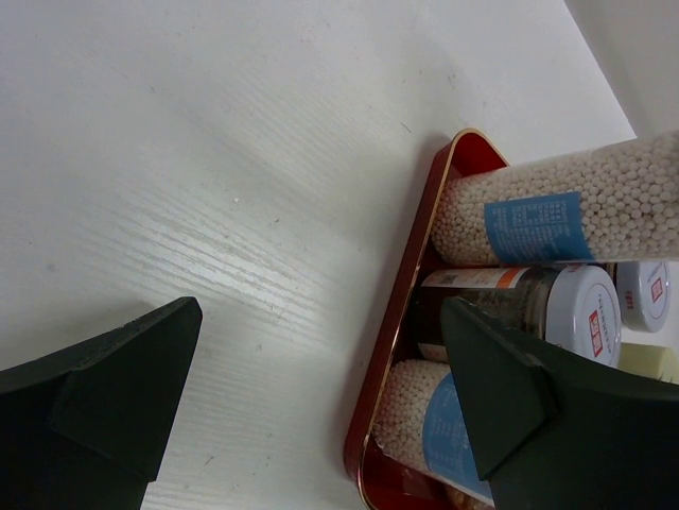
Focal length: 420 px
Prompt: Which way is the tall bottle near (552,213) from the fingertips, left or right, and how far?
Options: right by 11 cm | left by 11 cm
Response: right by 11 cm

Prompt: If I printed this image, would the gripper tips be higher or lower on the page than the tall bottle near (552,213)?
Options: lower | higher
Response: lower

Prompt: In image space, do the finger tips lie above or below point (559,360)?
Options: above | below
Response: above

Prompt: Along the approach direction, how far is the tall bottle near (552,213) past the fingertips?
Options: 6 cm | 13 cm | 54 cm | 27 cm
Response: 6 cm

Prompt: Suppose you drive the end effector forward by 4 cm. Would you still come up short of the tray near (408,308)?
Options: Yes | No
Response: Yes

